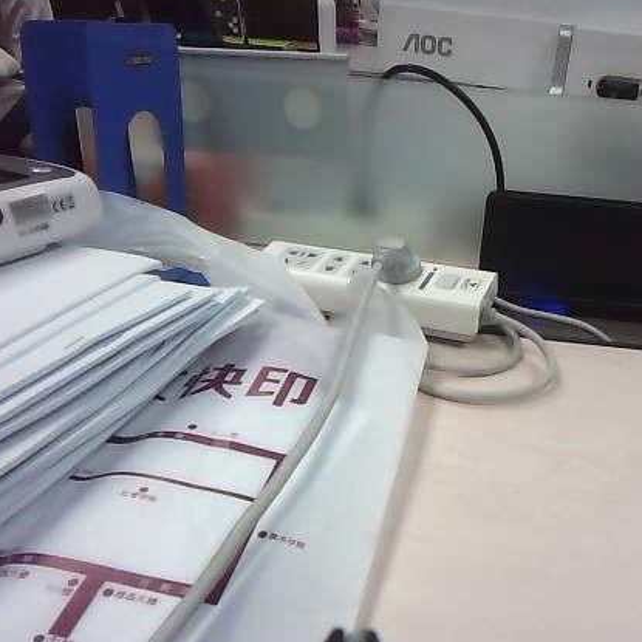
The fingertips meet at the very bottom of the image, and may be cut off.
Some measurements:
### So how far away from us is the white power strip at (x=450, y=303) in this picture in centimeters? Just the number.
51.4

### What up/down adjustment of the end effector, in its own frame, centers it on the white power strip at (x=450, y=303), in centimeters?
down: 13.4

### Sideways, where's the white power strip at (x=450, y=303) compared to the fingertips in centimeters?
right: 2.7

